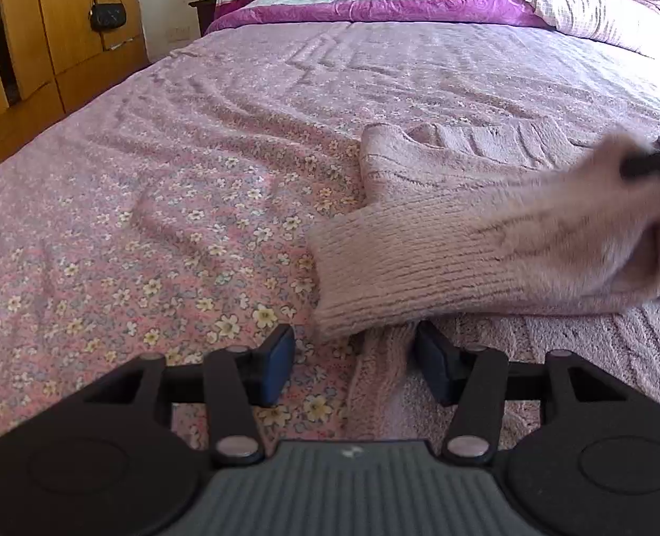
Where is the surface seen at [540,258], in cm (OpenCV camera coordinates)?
(8.9, -0.3, 15.0)

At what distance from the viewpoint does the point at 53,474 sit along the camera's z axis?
4.7 cm

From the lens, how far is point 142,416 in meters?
0.067

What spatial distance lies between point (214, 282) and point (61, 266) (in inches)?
4.64

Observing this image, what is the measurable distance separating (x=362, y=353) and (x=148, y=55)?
274.6 cm

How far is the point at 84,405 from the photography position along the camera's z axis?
0.220ft

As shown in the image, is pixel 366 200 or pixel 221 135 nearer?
pixel 366 200

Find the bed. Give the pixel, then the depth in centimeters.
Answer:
(135, 208), 26.4 centimeters

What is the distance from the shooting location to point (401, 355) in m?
0.146

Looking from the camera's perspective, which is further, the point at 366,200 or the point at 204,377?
the point at 366,200

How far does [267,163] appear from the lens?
30.0cm

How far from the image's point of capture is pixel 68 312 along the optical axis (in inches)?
7.26

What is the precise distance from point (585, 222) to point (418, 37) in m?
0.749

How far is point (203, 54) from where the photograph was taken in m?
0.735

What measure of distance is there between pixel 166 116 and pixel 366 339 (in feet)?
1.285

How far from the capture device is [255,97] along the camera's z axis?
438 mm

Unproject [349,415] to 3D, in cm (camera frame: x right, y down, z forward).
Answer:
(0.7, 5.5, 13.9)

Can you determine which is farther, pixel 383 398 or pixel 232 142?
pixel 232 142

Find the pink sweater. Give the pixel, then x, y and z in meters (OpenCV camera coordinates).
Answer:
(533, 239), at (0.087, -0.011, 0.153)
